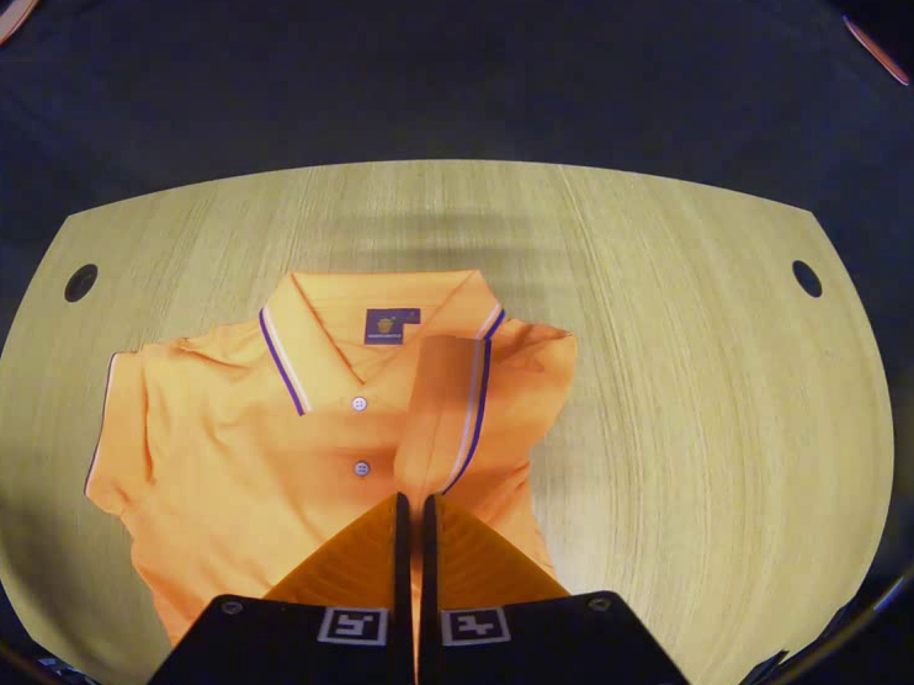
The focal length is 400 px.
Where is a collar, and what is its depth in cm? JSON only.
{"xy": [469, 317], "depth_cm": 28.6}
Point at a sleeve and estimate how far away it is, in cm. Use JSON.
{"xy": [118, 471], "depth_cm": 23.4}
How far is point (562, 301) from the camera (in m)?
0.30
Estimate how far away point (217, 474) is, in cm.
24.1
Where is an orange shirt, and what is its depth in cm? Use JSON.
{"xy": [382, 391], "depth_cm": 26.2}
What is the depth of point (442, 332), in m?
0.28
